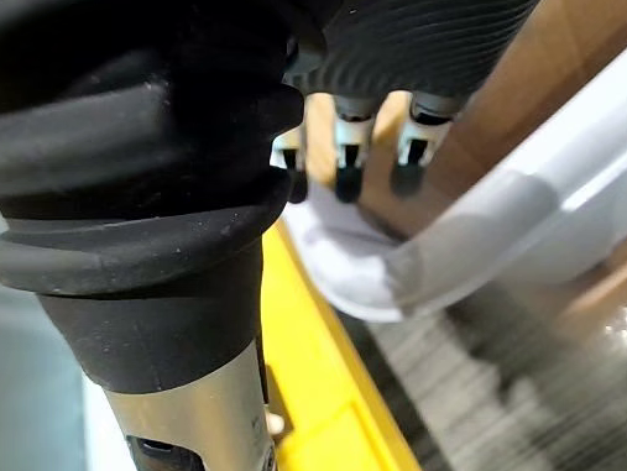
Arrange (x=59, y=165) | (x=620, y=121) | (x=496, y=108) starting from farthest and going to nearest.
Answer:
1. (x=496, y=108)
2. (x=620, y=121)
3. (x=59, y=165)

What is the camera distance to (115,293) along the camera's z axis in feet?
0.208

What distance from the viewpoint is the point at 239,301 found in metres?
0.075

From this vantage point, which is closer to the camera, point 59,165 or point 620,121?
point 59,165

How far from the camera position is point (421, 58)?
94mm

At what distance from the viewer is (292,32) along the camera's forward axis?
5.9cm

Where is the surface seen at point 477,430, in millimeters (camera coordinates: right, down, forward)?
(233, 277, 542)

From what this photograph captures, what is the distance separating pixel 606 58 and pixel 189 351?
0.681 feet

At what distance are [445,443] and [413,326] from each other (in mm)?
171

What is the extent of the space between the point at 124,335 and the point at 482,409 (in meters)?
0.597

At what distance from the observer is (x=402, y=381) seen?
61.9 centimetres

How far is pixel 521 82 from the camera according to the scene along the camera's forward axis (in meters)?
0.187

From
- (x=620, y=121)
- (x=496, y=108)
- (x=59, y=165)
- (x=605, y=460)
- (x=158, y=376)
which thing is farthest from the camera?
(x=605, y=460)

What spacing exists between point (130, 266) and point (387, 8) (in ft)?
0.226

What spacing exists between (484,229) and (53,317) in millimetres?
139

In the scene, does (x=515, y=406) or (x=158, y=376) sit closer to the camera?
(x=158, y=376)

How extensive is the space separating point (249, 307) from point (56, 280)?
35 mm

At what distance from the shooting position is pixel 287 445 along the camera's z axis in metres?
0.493

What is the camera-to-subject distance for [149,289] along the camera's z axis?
6.3cm

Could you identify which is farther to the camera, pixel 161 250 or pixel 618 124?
pixel 618 124

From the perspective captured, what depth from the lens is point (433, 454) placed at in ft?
1.859

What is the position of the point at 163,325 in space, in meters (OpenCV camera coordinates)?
(-0.027, 0.016, 0.068)

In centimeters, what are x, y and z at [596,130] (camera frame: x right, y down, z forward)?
(9.5, -3.5, 13.0)
